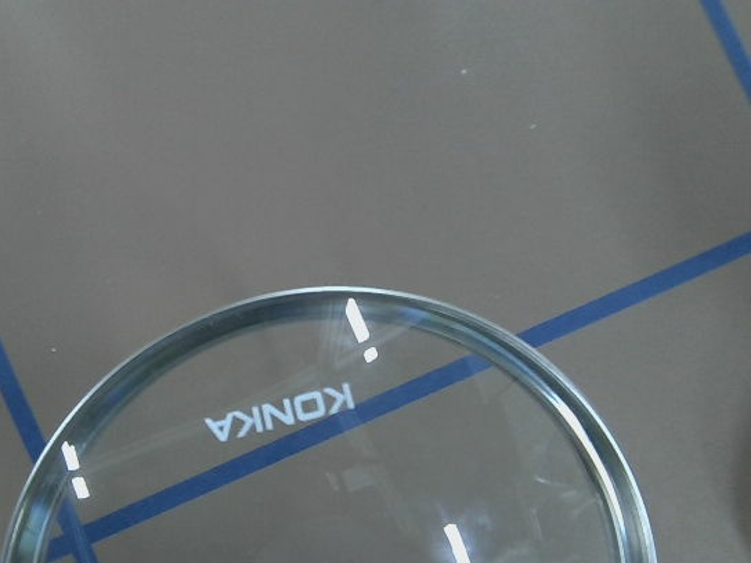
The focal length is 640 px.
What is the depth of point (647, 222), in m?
0.32
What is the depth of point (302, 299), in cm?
20.5
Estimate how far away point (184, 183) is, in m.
0.32
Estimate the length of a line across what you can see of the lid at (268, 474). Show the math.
Physical size: about 18.1 cm
Opposite edges: (32, 474), (629, 474)
Size in the image = 629 - 32 = 597 px
